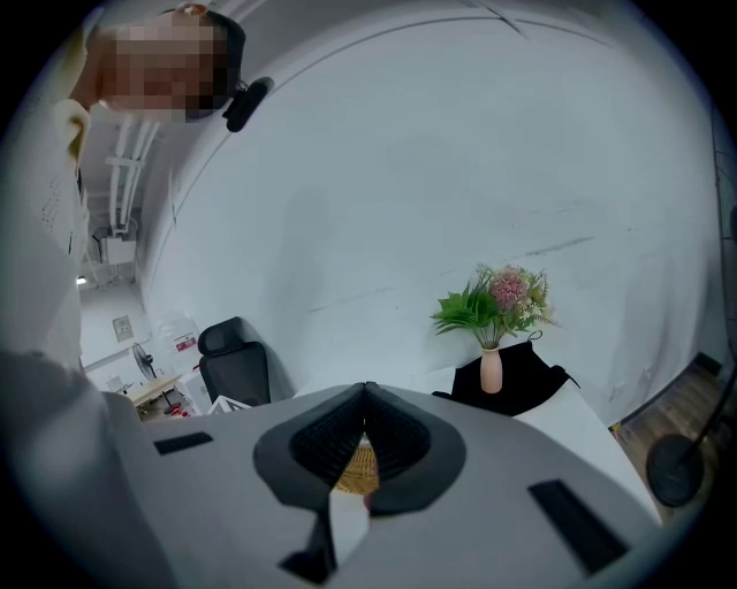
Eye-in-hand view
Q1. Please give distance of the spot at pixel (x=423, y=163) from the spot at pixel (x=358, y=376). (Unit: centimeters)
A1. 73

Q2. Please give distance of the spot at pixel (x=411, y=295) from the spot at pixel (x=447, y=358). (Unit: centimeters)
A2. 23

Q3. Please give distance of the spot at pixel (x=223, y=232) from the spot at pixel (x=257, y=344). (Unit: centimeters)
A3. 60

